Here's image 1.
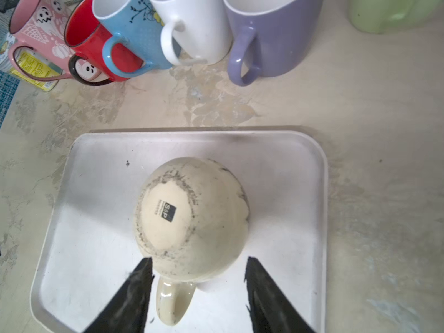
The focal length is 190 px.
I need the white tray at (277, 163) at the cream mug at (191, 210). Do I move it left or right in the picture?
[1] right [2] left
[2]
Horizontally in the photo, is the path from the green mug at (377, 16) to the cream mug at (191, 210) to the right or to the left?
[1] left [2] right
[1]
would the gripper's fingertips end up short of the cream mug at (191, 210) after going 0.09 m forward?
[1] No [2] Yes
[1]
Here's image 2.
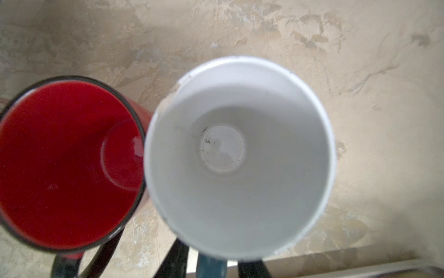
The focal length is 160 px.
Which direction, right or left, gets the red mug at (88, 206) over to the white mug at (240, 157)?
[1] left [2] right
[2]
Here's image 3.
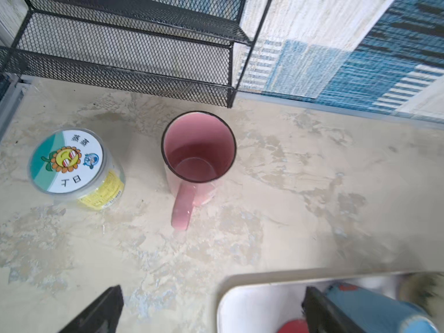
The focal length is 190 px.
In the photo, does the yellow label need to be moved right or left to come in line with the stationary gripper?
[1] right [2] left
[1]
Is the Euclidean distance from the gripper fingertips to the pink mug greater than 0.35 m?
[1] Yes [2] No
[2]
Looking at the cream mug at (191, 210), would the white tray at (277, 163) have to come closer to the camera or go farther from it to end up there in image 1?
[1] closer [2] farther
[1]
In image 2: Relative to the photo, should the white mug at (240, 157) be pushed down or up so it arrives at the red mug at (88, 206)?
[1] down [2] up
[1]
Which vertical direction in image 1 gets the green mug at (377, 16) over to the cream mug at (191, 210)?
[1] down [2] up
[1]
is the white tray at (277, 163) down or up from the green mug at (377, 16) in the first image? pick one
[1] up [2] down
[2]
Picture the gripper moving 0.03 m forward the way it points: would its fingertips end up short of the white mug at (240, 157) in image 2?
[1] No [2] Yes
[2]
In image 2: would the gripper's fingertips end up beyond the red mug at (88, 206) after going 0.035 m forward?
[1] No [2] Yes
[2]
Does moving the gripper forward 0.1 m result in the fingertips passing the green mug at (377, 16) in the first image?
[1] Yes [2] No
[2]
